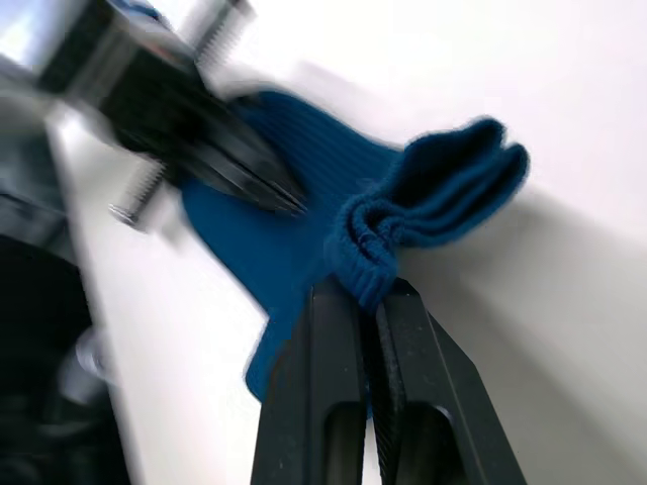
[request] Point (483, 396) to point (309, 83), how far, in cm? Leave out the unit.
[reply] 18.3
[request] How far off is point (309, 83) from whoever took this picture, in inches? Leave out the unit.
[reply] 8.1
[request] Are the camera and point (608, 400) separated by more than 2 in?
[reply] yes
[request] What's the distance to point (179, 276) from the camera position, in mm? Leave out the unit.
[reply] 202
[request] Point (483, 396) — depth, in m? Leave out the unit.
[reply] 0.061
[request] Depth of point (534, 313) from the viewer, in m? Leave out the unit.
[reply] 0.115
